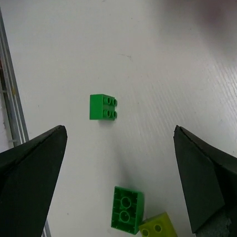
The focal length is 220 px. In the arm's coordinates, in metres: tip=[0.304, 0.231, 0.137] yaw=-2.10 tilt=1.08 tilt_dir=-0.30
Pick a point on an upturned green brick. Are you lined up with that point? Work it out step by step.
Upturned green brick: pixel (128, 209)
Going straight down, the gripper lands at: (163, 135)
Gap right in the picture ≈ -0.039 m
Gap up in the picture ≈ -0.086 m
Picture right, in the arm's axes = (cos(yaw), sin(yaw)) = (cos(-2.10), sin(-2.10)) = (-0.505, -0.863)
Picture up, in the arm's axes = (-sin(yaw), cos(yaw)) = (0.863, -0.505)
Move = gap right × picture right + gap up × picture up = -0.039 × (-0.505, -0.863) + (-0.086) × (0.863, -0.505) = (-0.055, 0.077) m
New position = tip + move = (0.304, 0.231) + (-0.055, 0.077) = (0.249, 0.308) m
Length of the move = √((-0.055)² + 0.077²) = 0.095 m
Lined up (within 0.02 m)? 0.095 ≥ 0.02, so no
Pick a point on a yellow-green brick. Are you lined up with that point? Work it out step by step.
Yellow-green brick: pixel (158, 227)
Going straight down, the gripper lands at: (163, 135)
Gap right in the picture ≈ -0.004 m
Gap up in the picture ≈ -0.101 m
Picture right, in the arm's axes = (cos(yaw), sin(yaw)) = (cos(-2.10), sin(-2.10)) = (-0.505, -0.863)
Picture up, in the arm's axes = (-sin(yaw), cos(yaw)) = (0.863, -0.505)
Move = gap right × picture right + gap up × picture up = -0.004 × (-0.505, -0.863) + (-0.101) × (0.863, -0.505) = (-0.085, 0.054) m
New position = tip + move = (0.304, 0.231) + (-0.085, 0.054) = (0.219, 0.285) m
Length of the move = √((-0.085)² + 0.054²) = 0.101 m
Lined up (within 0.02 m)? 0.101 ≥ 0.02, so no
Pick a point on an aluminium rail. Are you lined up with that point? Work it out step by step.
Aluminium rail: pixel (12, 84)
Going straight down, the gripper lands at: (163, 135)
Gap right in the picture ≈ -0.274 m
Gap up in the picture ≈ 0.089 m
Picture right, in the arm's axes = (cos(yaw), sin(yaw)) = (cos(-2.10), sin(-2.10)) = (-0.505, -0.863)
Picture up, in the arm's axes = (-sin(yaw), cos(yaw)) = (0.863, -0.505)
Move = gap right × picture right + gap up × picture up = -0.274 × (-0.505, -0.863) + 0.089 × (0.863, -0.505) = (0.215, 0.192) m
New position = tip + move = (0.304, 0.231) + (0.215, 0.192) = (0.519, 0.423) m
Length of the move = √(0.215² + 0.192²) = 0.288 m
Lined up (within 0.02 m)? 0.288 ≥ 0.02, so no
